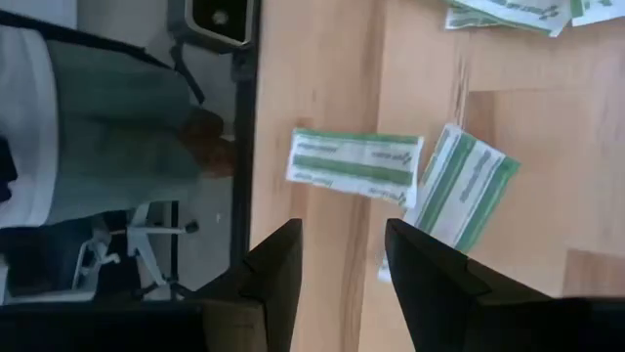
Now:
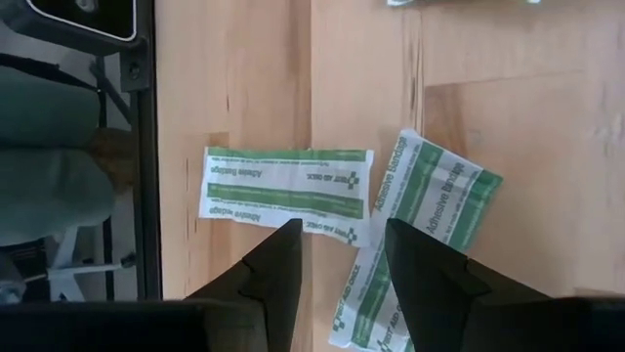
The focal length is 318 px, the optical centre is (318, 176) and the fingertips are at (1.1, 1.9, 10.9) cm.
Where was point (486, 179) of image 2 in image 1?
[508, 164]
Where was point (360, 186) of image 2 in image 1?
[412, 163]
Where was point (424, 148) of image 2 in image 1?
[462, 138]
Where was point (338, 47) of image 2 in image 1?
[404, 57]
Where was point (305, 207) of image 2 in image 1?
[368, 177]
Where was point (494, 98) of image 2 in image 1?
[521, 104]
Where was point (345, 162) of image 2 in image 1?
[401, 145]
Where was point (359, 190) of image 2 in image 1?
[411, 166]
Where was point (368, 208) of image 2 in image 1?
[416, 180]
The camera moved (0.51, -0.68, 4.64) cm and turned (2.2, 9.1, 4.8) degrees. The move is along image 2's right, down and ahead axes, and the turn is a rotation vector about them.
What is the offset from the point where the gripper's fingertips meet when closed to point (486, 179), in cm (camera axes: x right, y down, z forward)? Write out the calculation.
Match in image 1: (508, 164)
Lens distortion: small
With the camera's turn undone = (508, 164) rotated by (-2.2, -9.1, -4.8) degrees = (444, 164)
Disparity in x = 444 - 486 = -42 px
Pixels from centre = 444 - 318 = 126 px
Depth = (focal length × move right - pixels from centre × move ahead) / disparity = (318 × 0.51 - 126 × 4.64) / (-42) = (162.18 - 584.64) / (-42) = -422.46 / (-42) = 10.1 cm
Right of the camera = (x - centre x) × depth / focal length = (486 - 318) × 10.1 / 318 = 5.3 cm
Down from the camera = (y - centre y) × depth / focal length = (179 - 176) × 10.1 / 318 = 0.1 cm
Offset = (right, down, depth) - fingertips = (5.3, 0.1, 10.1) - (1.1, 1.9, 10.9) = (4.2, -1.8, -0.8) cm
If I closed now, would that point be between the fingertips? no
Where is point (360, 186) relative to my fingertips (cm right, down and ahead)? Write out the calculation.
Match in image 1: (412, 163)
Lens distortion: small
With the camera's turn undone = (412, 163) rotated by (-2.2, -9.1, -4.8) degrees = (358, 170)
Disparity in y = 170 - 186 = -16 px
Pixels from centre = 170 - 176 = -6 px
Depth = (focal length × move down - pixels from centre × move ahead) / disparity = (318 × (-0.68) - (-6) × 4.64) / (-16) = (-216.24 - (-27.84)) / (-16) = -188.4 / (-16) = 11.8 cm
Right of the camera = (x - centre x) × depth / focal length = (360 - 318) × 11.8 / 318 = 1.6 cm
Down from the camera = (y - centre y) × depth / focal length = (186 - 176) × 11.8 / 318 = 0.4 cm
Offset = (right, down, depth) - fingertips = (1.6, 0.4, 11.8) - (1.1, 1.9, 10.9) = (0.5, -1.5, 0.9) cm
If I closed now, would that point be between the fingertips? maybe
